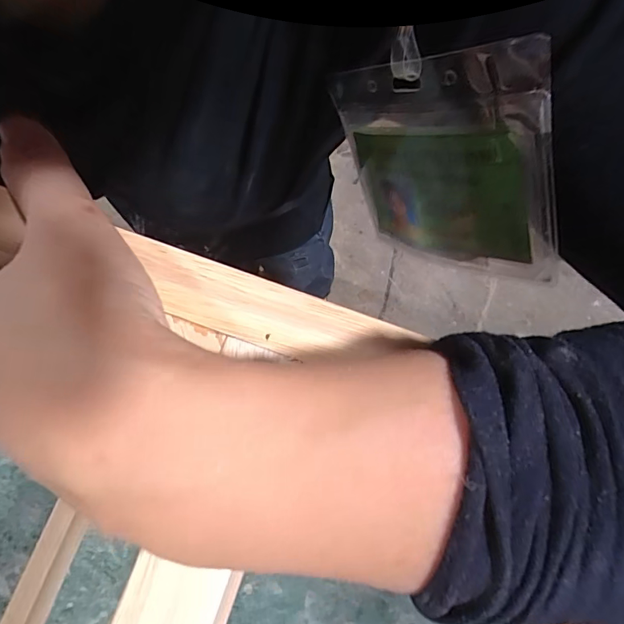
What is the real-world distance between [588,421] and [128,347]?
0.320ft

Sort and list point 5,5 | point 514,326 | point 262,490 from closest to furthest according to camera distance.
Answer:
point 262,490 → point 5,5 → point 514,326

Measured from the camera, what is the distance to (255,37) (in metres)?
0.179

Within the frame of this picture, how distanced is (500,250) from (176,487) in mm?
143

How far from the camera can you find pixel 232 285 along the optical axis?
0.481 ft

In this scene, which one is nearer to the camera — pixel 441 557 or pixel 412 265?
pixel 441 557

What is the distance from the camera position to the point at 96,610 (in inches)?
24.29

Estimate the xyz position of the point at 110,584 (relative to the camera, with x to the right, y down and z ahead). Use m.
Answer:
(-0.291, 0.392, 0.625)

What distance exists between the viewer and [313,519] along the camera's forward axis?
0.086 meters

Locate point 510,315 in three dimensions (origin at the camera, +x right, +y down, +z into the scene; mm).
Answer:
(663, 10, 1449)

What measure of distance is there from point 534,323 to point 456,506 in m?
1.500

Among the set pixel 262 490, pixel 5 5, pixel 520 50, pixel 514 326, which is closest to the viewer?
pixel 262 490

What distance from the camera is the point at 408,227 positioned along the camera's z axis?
200 millimetres

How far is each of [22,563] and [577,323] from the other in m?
1.535

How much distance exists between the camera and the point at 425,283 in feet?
4.768

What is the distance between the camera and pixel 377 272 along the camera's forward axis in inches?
58.08

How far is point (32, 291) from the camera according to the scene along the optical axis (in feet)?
0.364

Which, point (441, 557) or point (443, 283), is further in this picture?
point (443, 283)

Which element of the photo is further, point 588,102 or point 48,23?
point 48,23

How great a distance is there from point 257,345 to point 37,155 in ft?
0.316

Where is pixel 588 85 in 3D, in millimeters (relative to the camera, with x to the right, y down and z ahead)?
(79, -65, 124)

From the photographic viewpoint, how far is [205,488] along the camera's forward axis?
87 mm

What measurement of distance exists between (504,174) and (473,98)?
1.00 inches
